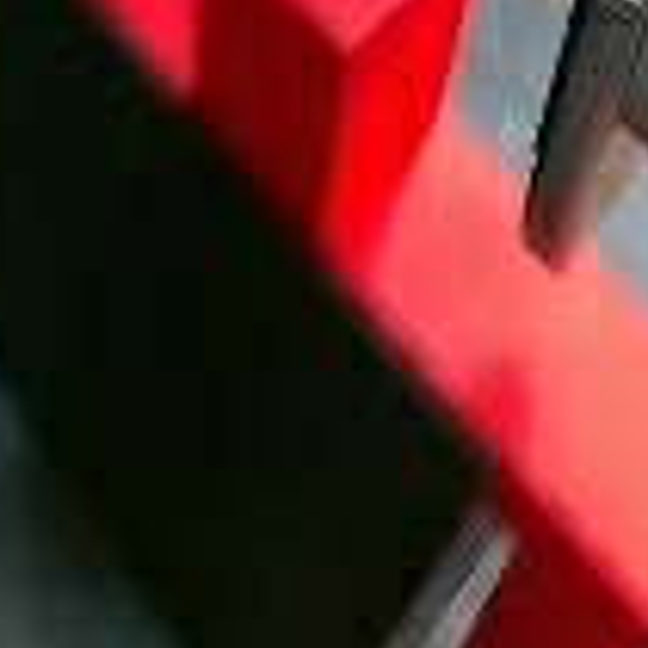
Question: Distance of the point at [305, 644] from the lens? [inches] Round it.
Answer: 6

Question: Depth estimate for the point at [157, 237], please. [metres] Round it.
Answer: 0.15

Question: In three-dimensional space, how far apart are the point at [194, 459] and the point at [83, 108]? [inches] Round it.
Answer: 2

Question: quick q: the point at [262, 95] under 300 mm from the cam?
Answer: yes

